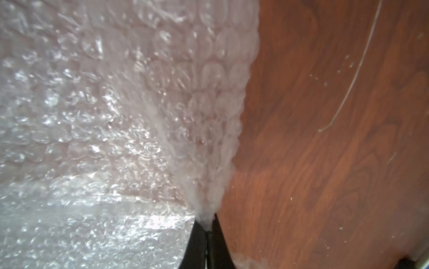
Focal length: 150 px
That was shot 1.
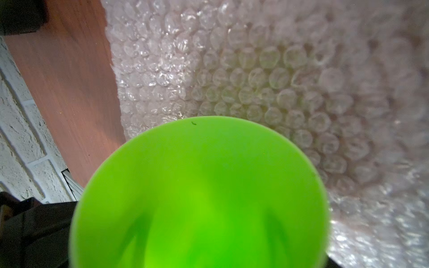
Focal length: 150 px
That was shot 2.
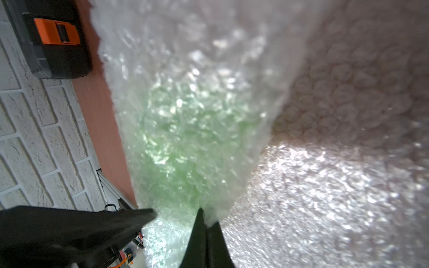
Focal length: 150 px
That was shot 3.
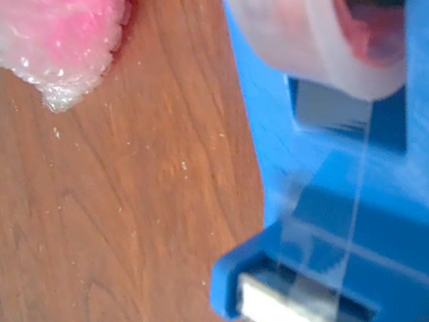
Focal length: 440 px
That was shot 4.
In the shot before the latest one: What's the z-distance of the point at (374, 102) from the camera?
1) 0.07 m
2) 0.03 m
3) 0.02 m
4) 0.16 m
1)
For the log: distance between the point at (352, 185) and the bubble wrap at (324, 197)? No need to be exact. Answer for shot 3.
0.02 m.
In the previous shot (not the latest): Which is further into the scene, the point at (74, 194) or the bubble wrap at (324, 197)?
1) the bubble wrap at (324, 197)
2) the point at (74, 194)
2)
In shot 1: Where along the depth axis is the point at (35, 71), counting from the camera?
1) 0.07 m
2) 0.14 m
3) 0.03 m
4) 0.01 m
1)
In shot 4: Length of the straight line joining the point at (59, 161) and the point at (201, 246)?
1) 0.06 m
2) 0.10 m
2)
